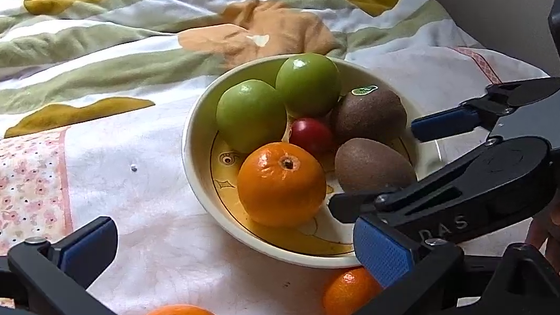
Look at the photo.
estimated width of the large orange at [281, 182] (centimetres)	5.9
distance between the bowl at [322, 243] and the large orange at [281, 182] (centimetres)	5.7
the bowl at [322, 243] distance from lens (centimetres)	25.8
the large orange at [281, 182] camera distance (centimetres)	24.1
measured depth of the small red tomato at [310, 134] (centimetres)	29.4
